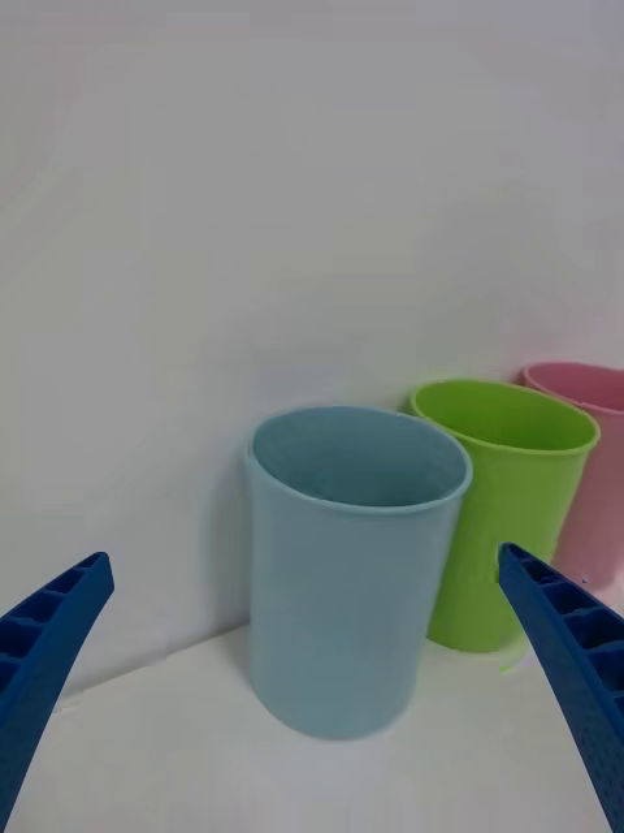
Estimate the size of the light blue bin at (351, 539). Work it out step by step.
True span ≈ 26.3 cm
Opposite edges: (359, 408), (359, 736)
Span in pixels = 736 - 408 = 328 px
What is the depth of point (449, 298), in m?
0.488
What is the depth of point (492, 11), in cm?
40.0
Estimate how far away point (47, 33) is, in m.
0.268
